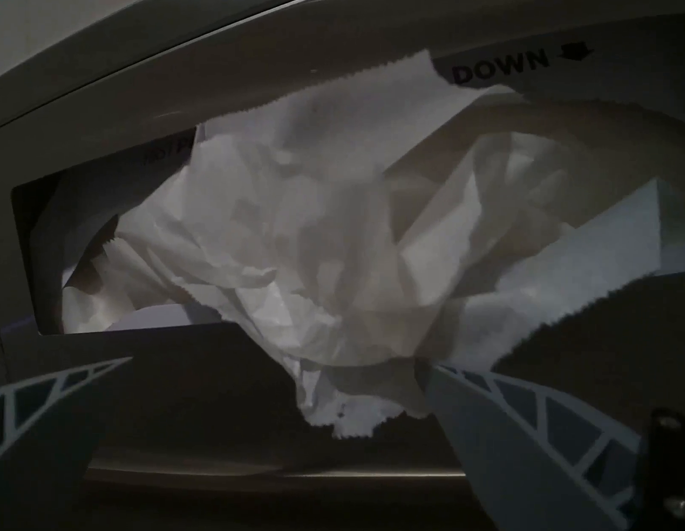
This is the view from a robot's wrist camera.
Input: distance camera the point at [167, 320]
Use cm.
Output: 17.1
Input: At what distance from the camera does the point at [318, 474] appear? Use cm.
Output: 16.2
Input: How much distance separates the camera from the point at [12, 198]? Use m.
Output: 0.175
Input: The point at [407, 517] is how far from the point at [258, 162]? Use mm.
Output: 143
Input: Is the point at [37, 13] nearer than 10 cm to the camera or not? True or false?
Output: false
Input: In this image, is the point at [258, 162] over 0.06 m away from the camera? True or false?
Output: true
